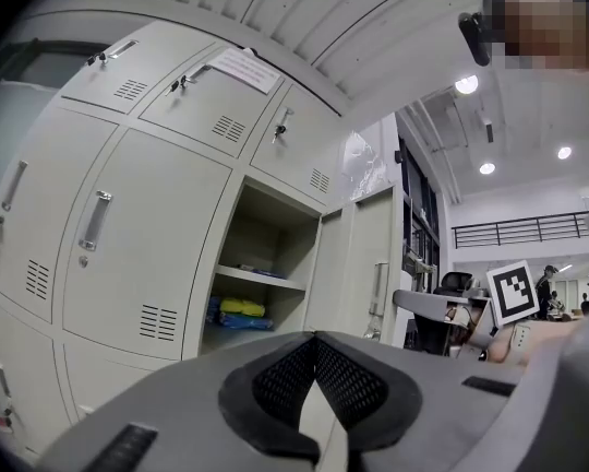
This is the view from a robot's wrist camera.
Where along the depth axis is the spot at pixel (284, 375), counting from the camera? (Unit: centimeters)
7.0 cm
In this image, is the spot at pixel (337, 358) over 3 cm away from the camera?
Yep
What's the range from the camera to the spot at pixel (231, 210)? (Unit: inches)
14.0 in
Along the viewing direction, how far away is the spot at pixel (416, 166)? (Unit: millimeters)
3478 mm
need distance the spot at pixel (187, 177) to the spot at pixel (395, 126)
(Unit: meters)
3.247 m
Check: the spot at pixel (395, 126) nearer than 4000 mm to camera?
Yep
